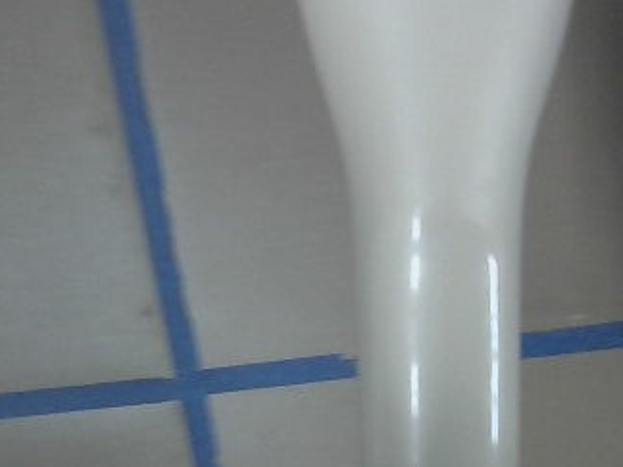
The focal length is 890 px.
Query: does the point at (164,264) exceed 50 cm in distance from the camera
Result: No.
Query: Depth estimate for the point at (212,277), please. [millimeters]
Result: Estimated at 301 mm.
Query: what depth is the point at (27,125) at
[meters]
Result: Depth: 0.290 m.
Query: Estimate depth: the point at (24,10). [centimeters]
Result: Roughly 27.9 cm from the viewpoint.
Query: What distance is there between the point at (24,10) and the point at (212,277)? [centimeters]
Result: I get 9.9 cm.
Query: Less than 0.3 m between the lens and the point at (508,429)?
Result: Yes.
